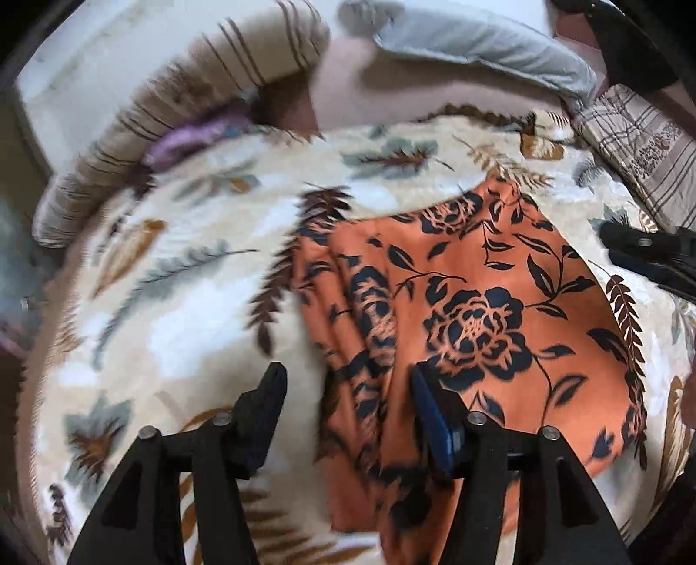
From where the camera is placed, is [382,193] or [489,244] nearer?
[489,244]

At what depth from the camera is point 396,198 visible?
0.287 metres

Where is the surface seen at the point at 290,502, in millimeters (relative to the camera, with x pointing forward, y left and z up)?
(132, 36, -131)

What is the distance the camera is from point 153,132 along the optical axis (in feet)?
0.921

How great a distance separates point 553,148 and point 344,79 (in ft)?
1.454

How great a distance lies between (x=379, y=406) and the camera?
12.8cm

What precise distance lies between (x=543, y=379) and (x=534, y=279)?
77mm

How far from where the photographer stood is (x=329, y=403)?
0.171 metres

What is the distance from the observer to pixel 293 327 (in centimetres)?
21.0

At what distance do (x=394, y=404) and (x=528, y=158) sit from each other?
489 mm

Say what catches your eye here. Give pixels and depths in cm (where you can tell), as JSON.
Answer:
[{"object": "orange floral garment", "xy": [470, 313], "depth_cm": 15.1}, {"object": "pillows", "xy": [470, 39]}]

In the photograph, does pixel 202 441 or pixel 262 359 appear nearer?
pixel 202 441

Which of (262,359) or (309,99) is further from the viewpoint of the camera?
(309,99)

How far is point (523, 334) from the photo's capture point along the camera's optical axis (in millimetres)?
138

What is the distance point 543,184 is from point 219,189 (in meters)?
0.487

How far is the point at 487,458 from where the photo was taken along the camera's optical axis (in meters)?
0.058

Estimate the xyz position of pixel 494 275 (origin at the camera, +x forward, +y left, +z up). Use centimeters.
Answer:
(16.6, -10.3, 1.7)

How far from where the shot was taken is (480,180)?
30.2cm
